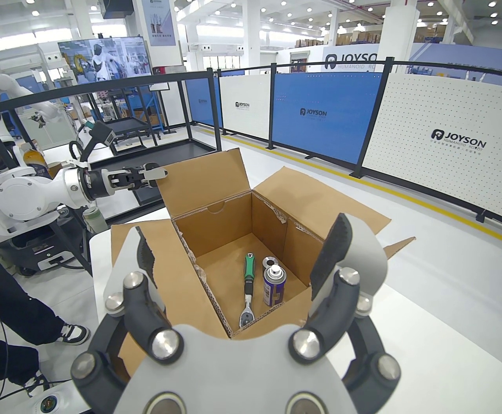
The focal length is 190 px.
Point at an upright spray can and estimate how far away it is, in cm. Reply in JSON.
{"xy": [273, 285], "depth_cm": 35.4}
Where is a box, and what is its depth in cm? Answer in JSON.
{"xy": [207, 184], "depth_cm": 47.7}
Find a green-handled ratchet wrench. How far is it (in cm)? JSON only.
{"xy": [247, 286], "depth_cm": 43.2}
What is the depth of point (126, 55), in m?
3.141
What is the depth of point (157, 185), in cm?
43.5
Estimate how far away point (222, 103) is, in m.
3.685
